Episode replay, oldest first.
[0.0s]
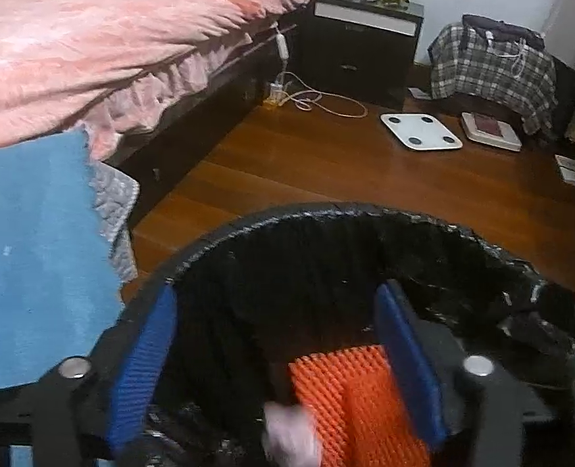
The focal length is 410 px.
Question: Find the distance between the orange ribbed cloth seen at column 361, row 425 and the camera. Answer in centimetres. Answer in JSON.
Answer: {"value_cm": 30.3}

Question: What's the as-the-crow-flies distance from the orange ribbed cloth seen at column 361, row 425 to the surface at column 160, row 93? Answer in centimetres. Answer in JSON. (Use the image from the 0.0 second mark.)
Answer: {"value_cm": 91.2}

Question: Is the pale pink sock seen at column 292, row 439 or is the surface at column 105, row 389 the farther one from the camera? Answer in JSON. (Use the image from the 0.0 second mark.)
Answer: {"value": "pale pink sock seen at column 292, row 439"}

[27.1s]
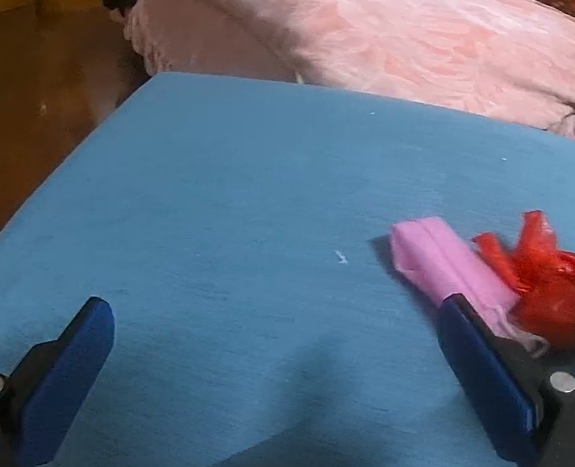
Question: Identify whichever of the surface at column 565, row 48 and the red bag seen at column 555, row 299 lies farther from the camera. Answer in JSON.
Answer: {"value": "surface at column 565, row 48"}

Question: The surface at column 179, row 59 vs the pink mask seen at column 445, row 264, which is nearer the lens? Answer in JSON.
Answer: {"value": "pink mask seen at column 445, row 264"}

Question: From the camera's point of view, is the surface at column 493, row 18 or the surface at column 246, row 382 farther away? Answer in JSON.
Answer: {"value": "surface at column 493, row 18"}

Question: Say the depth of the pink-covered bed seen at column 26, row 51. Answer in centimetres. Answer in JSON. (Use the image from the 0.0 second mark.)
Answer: {"value_cm": 62.5}

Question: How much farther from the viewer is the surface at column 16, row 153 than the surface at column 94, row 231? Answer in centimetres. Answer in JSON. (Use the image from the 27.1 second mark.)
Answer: {"value_cm": 83.8}

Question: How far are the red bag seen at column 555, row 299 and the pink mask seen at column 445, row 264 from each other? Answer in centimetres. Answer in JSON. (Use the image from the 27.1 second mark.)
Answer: {"value_cm": 6.1}

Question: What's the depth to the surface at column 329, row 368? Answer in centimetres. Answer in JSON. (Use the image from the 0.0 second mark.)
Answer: {"value_cm": 36.4}

